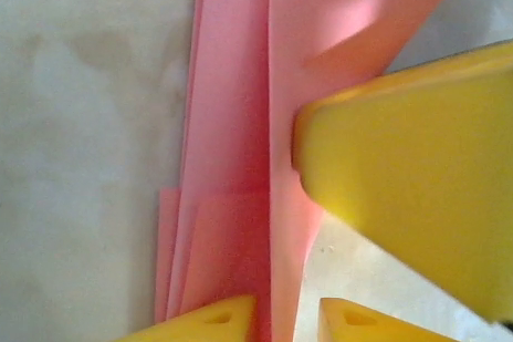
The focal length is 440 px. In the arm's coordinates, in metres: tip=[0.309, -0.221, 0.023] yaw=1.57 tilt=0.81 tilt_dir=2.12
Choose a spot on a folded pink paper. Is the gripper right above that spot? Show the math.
Folded pink paper: pixel (239, 90)
Where the gripper would land: (275, 311)
Gap right in the image ≈ -0.009 m
Gap up in the image ≈ 0.048 m
Image right, in the arm's axes = (cos(yaw), sin(yaw)) = (cos(1.57), sin(1.57)) = (0.001, 1.000)
Image up, in the arm's axes = (-sin(yaw), cos(yaw)) = (-1.000, 0.001)
Move = gap right · image right + gap up · image up = -0.009 · (0.001, 1.000) + 0.048 · (-1.000, 0.001) = (-0.048, -0.009) m
New position = tip + move = (0.309, -0.221) + (-0.048, -0.009) = (0.261, -0.230) m
Distance to move = √((-0.048)² + (-0.009)²) = 0.049 m
Lined up (within 0.02 m)? 0.049 ≥ 0.02, so no
